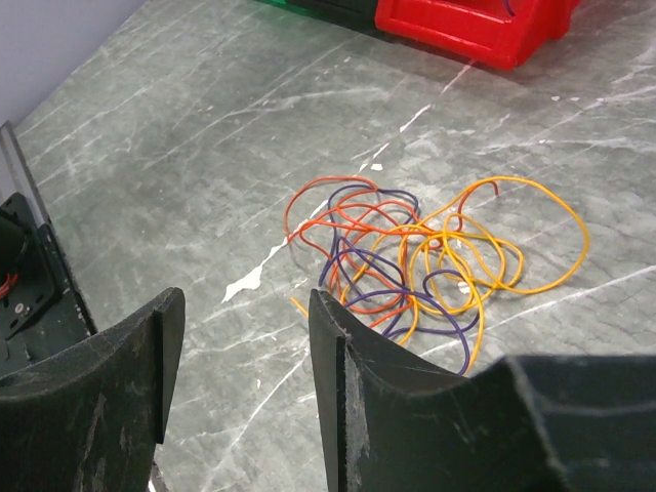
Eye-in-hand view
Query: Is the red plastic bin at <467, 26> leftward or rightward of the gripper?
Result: The red plastic bin at <467, 26>? right.
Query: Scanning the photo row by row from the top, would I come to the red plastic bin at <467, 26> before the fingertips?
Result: Yes.
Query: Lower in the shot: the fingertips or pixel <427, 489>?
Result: Pixel <427, 489> is lower in the shot.
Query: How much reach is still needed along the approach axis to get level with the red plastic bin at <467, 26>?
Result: 22.6 centimeters forward.
